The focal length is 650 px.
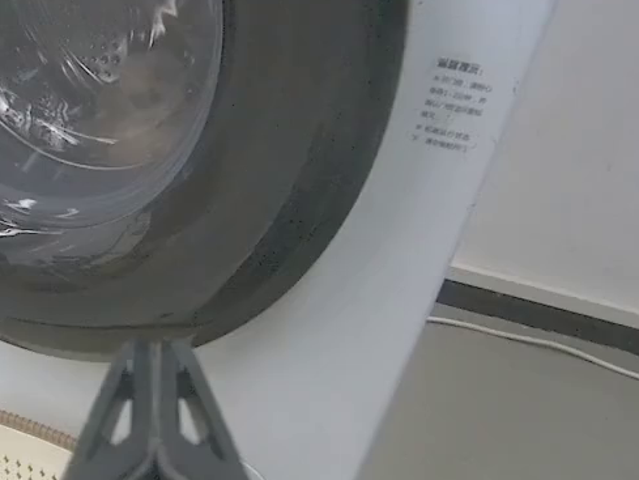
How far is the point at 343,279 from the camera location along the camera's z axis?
441 mm

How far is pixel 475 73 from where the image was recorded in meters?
0.369

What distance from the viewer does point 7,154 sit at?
497 millimetres

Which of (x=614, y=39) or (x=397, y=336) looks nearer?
(x=397, y=336)

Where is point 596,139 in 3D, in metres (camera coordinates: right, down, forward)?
(0.334, -0.121, 0.935)

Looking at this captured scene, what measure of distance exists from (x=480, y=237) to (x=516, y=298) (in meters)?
0.111

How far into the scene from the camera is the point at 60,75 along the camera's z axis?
1.490 ft

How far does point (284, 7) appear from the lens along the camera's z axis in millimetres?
331

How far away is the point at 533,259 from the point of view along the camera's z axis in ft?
3.372

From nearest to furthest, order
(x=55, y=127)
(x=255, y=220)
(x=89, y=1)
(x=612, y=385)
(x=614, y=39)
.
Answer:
1. (x=255, y=220)
2. (x=89, y=1)
3. (x=55, y=127)
4. (x=614, y=39)
5. (x=612, y=385)

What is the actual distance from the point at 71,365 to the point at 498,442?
0.552m

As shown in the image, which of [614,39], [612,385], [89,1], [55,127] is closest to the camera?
[89,1]

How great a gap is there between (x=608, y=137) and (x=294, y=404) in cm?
61.6

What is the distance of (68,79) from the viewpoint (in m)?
0.454

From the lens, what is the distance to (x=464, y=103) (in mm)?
377

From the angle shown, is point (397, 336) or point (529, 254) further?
point (529, 254)

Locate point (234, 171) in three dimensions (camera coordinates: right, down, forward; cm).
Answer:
(-4.9, -3.9, 37.4)

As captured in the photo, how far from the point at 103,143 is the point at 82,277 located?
0.346ft

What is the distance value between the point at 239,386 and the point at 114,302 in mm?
131

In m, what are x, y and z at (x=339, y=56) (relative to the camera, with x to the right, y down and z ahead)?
(0.007, -0.086, 0.328)

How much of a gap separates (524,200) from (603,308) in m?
0.199

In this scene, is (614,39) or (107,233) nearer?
(107,233)

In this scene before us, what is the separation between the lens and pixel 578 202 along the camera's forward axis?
0.976 m
